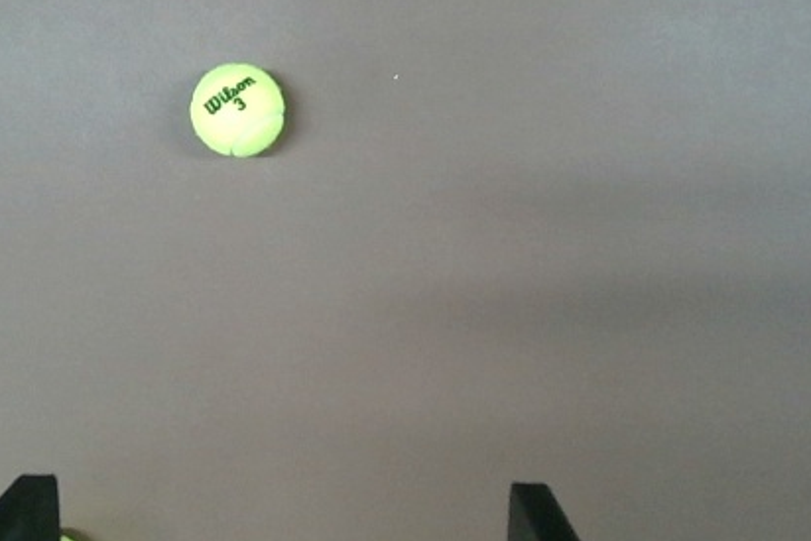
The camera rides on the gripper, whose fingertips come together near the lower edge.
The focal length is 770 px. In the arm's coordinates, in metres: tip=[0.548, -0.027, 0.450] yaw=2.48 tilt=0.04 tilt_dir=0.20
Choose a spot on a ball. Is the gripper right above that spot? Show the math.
Ball: at (237, 101)
Spot straight below the gripper: (336, 246)
Gap right in the image ≈ -0.067 m
Gap up in the image ≈ 0.114 m
Image right, in the arm's axes = (cos(yaw), sin(yaw)) = (cos(2.48), sin(2.48)) = (-0.789, 0.614)
Image up, in the arm's axes = (-sin(yaw), cos(yaw)) = (-0.614, -0.789)
Move = gap right * image right + gap up * image up = -0.067 * (-0.789, 0.614) + 0.114 * (-0.614, -0.789) = (-0.017, -0.131) m
New position = tip + move = (0.548, -0.027) + (-0.017, -0.131) = (0.531, -0.158) m
Distance to move = sqrt((-0.017)^2 + (-0.131)^2) = 0.132 m
Lined up (within 0.02 m)? 0.132 >= 0.02, so no
